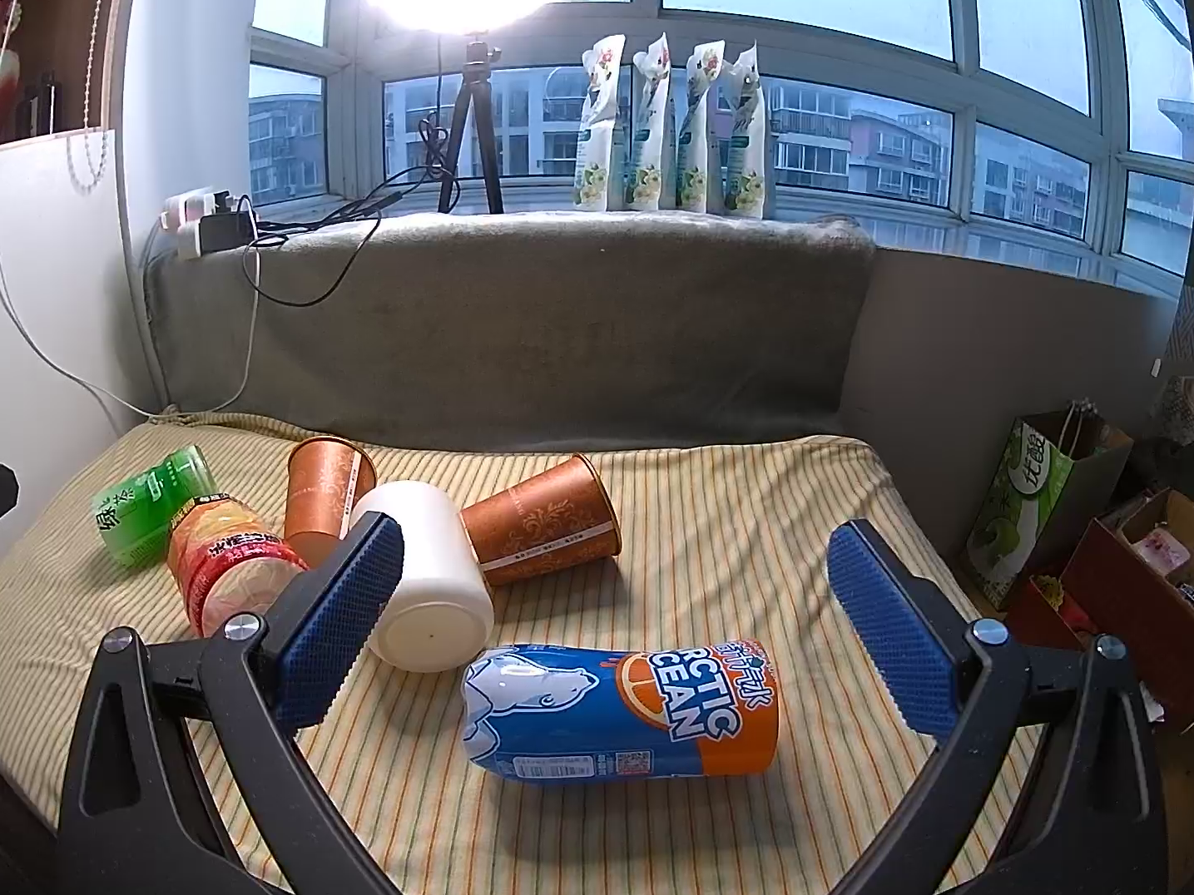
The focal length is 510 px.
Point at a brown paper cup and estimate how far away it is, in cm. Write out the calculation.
Pixel: (551, 522)
Edge pixels: (525, 480), (558, 569)
Span in the image = √((558 - 525)² + (569 - 480)²) = 95 px
True span ≈ 5.7 cm
Depth = focal length × true span / span in the image = 510 × 5.7 / 95 = 30.6 cm
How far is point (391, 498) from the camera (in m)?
0.265
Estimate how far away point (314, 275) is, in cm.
43.1
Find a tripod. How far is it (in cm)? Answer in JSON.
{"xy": [477, 86], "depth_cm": 47.6}
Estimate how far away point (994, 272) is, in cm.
43.9
